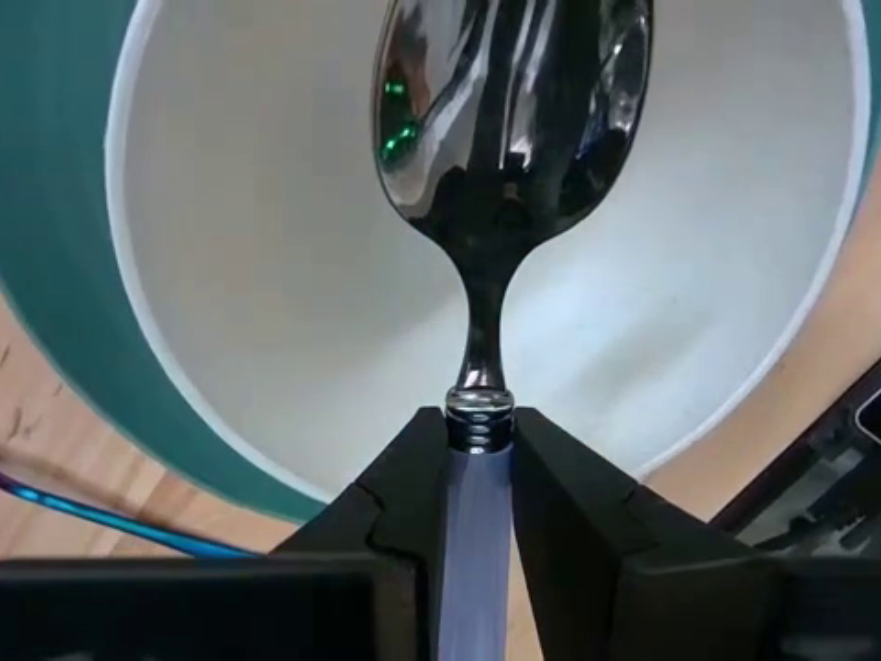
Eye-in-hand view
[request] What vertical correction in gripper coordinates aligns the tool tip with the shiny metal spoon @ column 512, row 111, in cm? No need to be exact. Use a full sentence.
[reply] The TCP, moving up or down in the gripper frame to center on the shiny metal spoon @ column 512, row 111, needs to go 6 cm up.
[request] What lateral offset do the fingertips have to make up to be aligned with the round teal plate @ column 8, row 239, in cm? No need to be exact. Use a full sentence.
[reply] Lining my fingers up with the round teal plate @ column 8, row 239 takes a sideways move of 12 cm to the left.
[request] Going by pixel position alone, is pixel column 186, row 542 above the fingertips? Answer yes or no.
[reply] No.
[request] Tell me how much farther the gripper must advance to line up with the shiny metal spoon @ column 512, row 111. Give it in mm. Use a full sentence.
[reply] The forward offset of the shiny metal spoon @ column 512, row 111 from the gripper's fingertips along the approach axis is 5 mm.
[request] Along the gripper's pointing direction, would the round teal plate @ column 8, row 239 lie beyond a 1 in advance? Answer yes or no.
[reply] yes
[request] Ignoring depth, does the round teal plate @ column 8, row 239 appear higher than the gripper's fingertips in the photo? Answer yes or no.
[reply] Yes.
